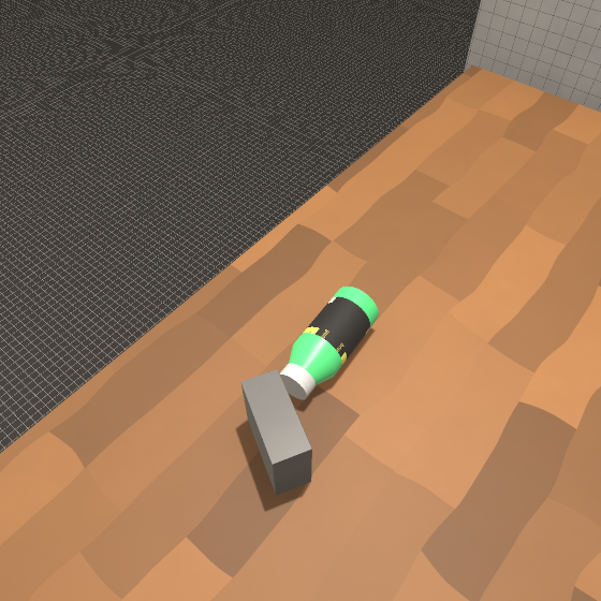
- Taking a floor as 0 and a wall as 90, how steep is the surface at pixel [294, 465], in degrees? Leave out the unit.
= 90
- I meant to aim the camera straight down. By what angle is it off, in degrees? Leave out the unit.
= 38
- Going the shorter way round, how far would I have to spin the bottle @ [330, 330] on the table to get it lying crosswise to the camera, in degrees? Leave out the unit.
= 55
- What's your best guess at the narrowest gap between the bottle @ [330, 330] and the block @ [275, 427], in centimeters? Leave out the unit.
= 1.2
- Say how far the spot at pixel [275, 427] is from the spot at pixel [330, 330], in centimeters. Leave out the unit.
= 10.8
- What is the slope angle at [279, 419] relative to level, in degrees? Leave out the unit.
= 0
